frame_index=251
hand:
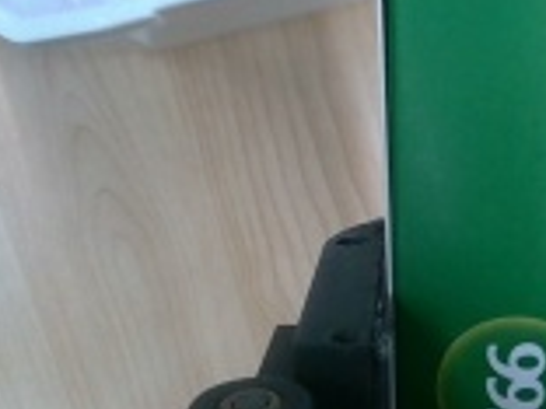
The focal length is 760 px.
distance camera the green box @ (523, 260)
Maybe 7.9 centimeters.

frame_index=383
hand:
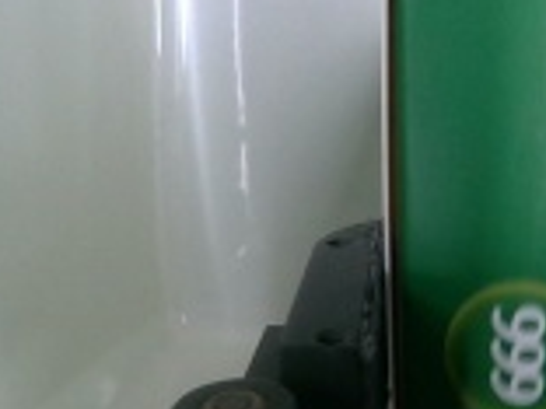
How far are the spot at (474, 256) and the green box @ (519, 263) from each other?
That's roughly 0.5 centimeters.

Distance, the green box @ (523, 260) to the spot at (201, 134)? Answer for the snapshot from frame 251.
About 29.6 centimeters, straight-line.

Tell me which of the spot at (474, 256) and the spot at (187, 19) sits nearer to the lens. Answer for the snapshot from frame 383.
Closer: the spot at (474, 256)

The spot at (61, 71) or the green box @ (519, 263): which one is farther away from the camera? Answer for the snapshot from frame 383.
the spot at (61, 71)

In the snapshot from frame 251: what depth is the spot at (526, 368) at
It's roughly 8.1 centimeters from the lens.

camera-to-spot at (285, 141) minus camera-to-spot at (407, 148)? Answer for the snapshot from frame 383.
Just about 14.7 centimeters.

